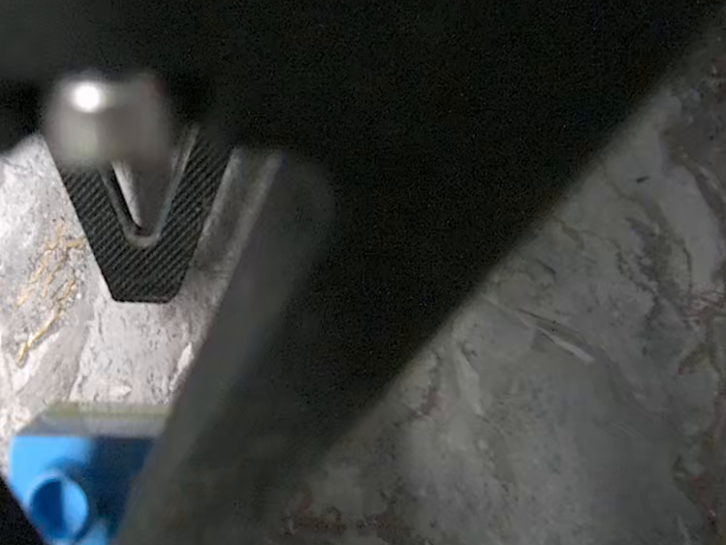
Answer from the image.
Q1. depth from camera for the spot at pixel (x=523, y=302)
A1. Its depth is about 18.3 centimetres.

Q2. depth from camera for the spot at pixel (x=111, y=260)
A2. Its depth is about 13.1 centimetres.

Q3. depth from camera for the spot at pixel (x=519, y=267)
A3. Its depth is about 18.3 centimetres.

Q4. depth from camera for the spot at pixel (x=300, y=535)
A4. Its depth is about 16.3 centimetres.

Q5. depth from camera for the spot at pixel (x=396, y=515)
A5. Its depth is about 17.1 centimetres.

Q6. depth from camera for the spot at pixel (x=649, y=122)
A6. Its depth is about 19.5 centimetres.

